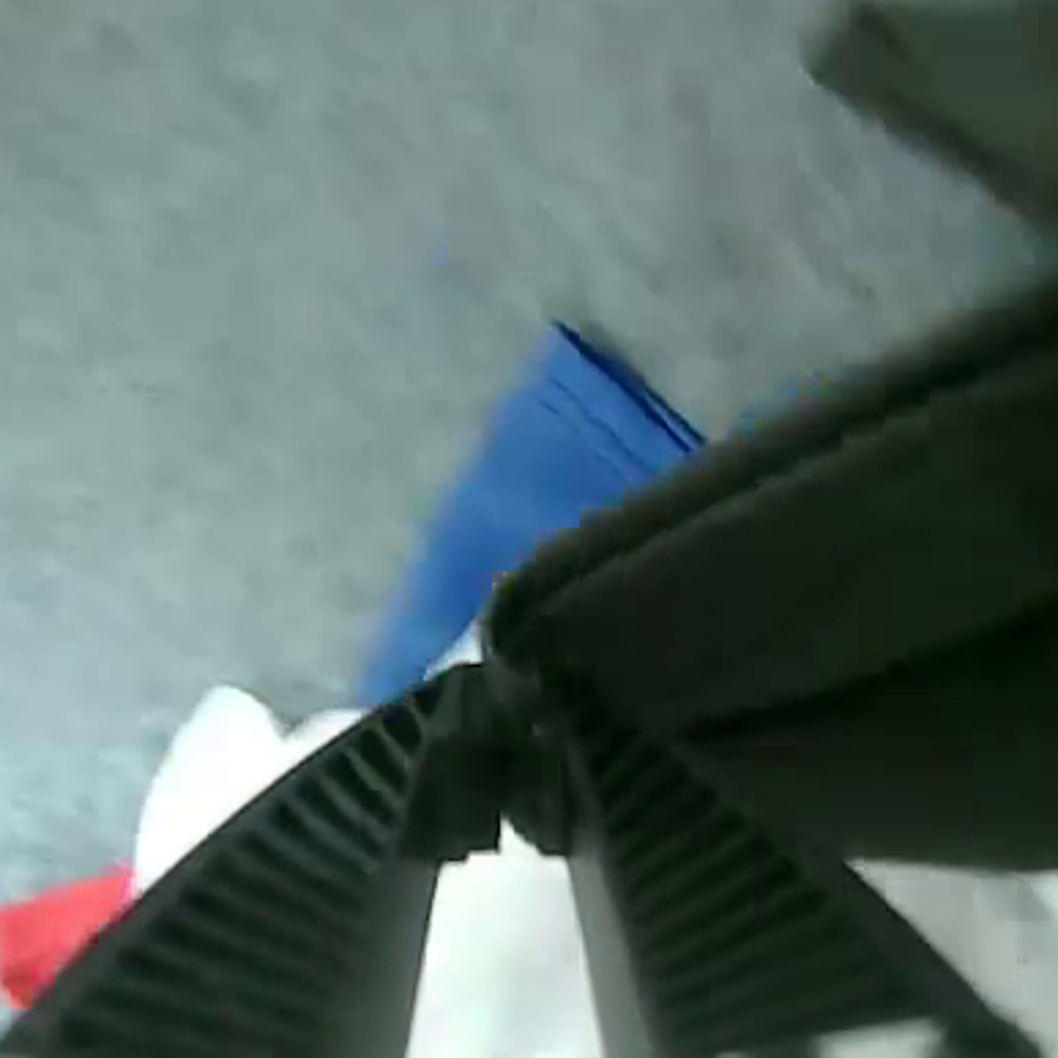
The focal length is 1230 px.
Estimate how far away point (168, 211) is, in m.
0.395
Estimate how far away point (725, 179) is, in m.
0.311
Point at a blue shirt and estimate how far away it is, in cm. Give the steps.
Location: (529, 487)
Edge pixels: (373, 642), (639, 375)
Size in the image = √((639 - 373)² + (642 - 375)²) = 377 px
Actual size ≈ 10.3 cm
Distance from the camera = focal length · actual size / size in the image = 1230 · 10.3 / 377 = 33.6 cm
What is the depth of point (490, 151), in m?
0.344
